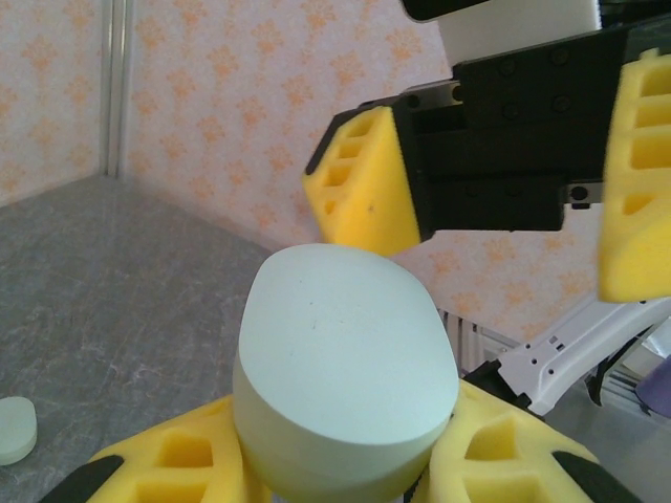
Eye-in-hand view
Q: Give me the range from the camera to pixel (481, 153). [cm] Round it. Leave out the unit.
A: 16
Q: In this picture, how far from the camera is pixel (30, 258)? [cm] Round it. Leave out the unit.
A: 58
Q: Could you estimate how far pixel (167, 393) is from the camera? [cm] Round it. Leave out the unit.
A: 47
